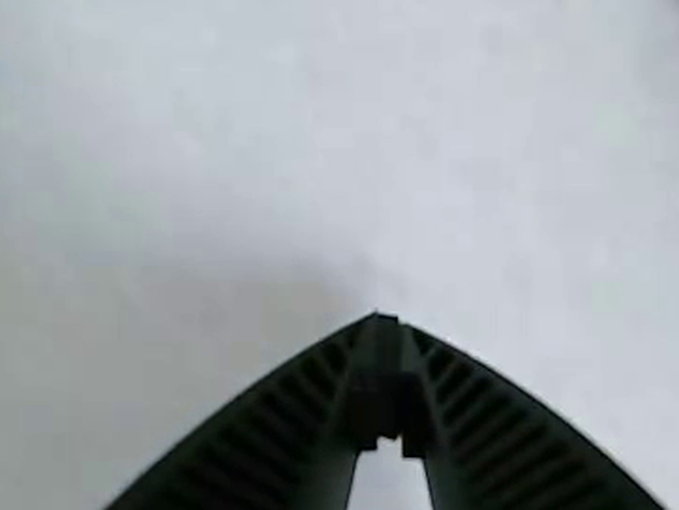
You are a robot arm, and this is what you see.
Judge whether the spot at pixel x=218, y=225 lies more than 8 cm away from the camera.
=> yes
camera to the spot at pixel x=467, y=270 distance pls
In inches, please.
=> 5.3 in
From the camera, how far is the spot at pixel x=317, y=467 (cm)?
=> 10.1 cm
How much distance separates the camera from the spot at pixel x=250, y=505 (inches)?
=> 3.7 in
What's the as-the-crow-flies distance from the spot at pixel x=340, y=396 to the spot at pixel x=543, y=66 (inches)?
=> 2.3 in
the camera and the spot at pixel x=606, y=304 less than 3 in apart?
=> no
